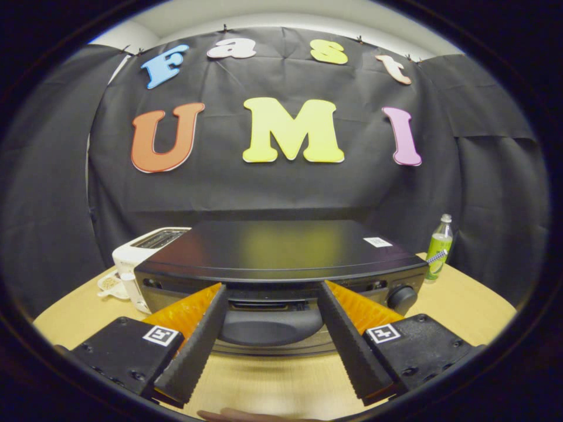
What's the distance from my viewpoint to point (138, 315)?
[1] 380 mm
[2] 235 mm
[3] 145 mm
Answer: 2
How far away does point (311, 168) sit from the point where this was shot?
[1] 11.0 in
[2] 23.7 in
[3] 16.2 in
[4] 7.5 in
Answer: 2
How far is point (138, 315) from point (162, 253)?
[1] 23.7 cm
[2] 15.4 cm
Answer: 1
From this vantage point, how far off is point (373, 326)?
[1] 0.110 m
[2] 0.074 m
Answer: 2
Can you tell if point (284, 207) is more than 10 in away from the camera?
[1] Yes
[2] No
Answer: 1
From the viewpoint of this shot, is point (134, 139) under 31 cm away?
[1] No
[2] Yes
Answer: 1
